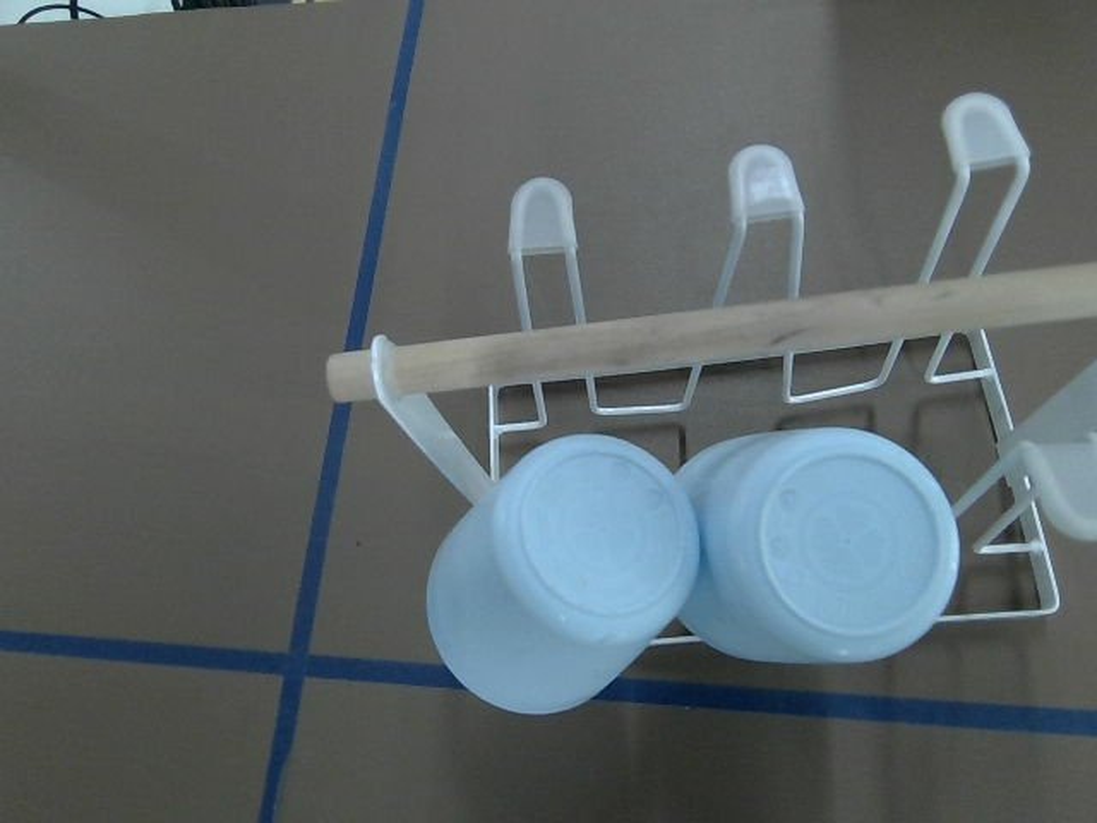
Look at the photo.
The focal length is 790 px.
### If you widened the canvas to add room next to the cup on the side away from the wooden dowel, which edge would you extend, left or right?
Left

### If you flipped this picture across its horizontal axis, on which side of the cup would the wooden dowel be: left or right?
Right

